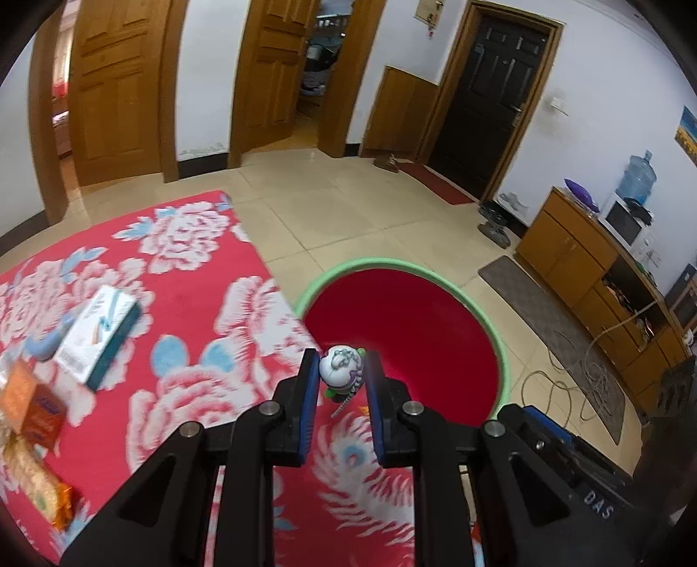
Work out whether point [465, 298] or the tablecloth at [196, 305] is the more distant one. Point [465, 298], by depth.
Work out whether point [573, 335] or the red basin at [348, 266] is the more distant one. Point [573, 335], by depth.
Work out whether point [169, 380] or point [547, 161] is the more distant one. Point [547, 161], by depth.
Work out whether point [362, 436] or point [424, 119] is the more distant one. Point [424, 119], by depth.
Where along the depth axis is point [388, 238], counting from the camera? 1.360 m.
